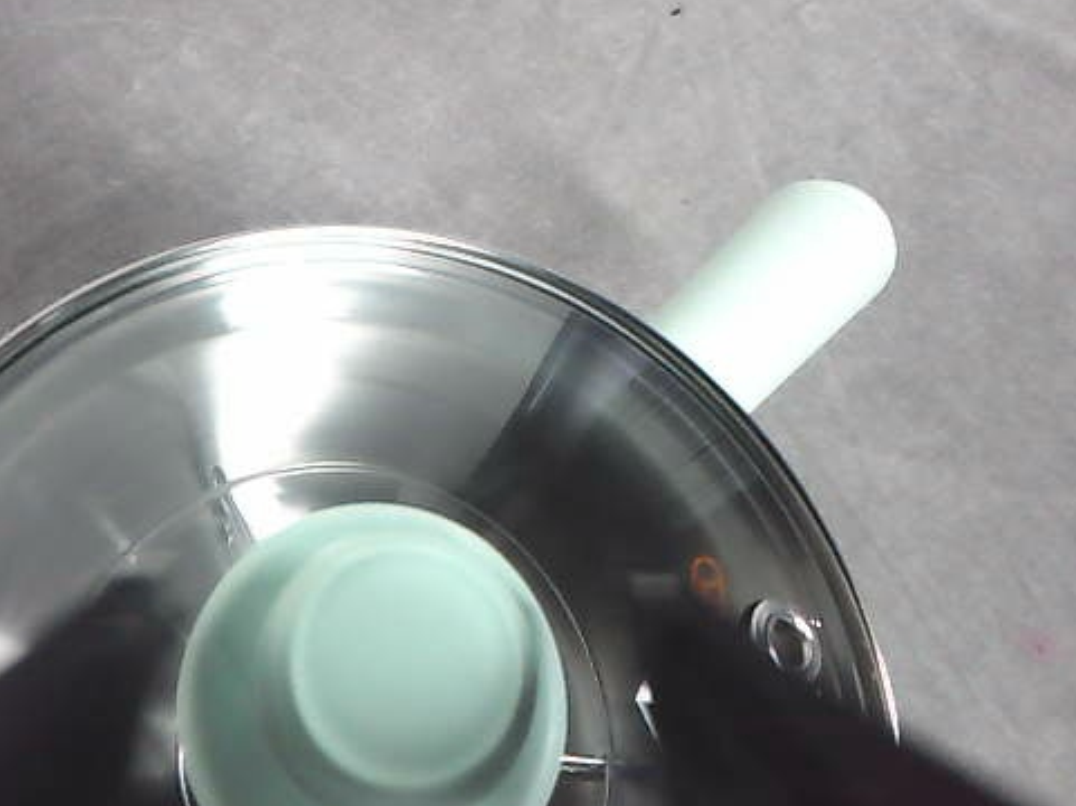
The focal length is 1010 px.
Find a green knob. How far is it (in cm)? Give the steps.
Pixel: (376, 679)
Edge pixels: (177, 690), (567, 690)
Size in pixels = 567 - 177 = 390 px
Actual size ≈ 4.4 cm
Distance from the camera = focal length × actual size / size in pixels = 1010 × 4.4 / 390 = 11.4 cm
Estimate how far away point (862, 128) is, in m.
0.39
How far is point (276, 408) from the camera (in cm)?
16.9
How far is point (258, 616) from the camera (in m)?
0.11
